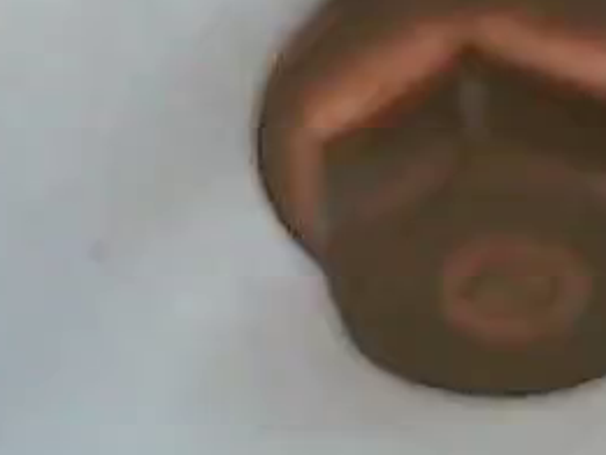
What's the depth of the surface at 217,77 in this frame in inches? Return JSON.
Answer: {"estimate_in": 4.5}
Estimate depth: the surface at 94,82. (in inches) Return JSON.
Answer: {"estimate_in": 4.7}
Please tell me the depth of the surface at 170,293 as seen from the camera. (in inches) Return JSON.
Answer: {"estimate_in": 5.3}
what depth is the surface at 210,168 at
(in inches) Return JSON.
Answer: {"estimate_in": 4.8}
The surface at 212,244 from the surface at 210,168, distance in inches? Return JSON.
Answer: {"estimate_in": 0.4}
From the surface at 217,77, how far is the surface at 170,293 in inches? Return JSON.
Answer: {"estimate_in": 1.3}
